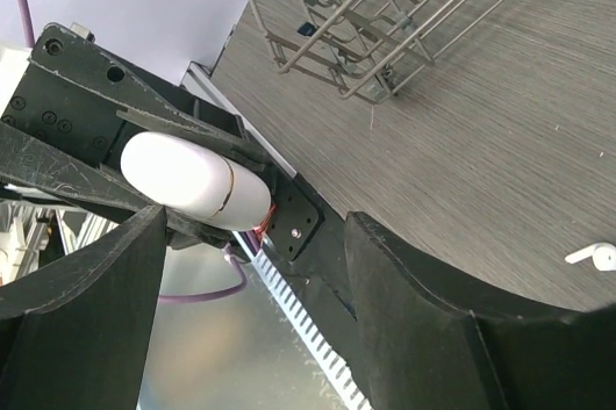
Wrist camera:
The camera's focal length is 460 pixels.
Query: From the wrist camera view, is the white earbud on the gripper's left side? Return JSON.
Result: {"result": false}
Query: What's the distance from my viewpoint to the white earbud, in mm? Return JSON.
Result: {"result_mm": 285}
